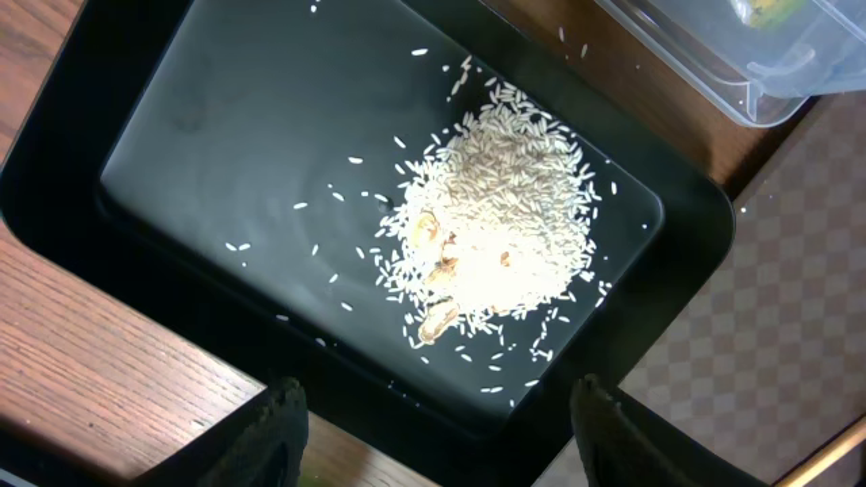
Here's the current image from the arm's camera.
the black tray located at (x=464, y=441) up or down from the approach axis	Down.
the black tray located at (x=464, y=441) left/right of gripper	Right.
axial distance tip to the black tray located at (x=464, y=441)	0.10 meters.
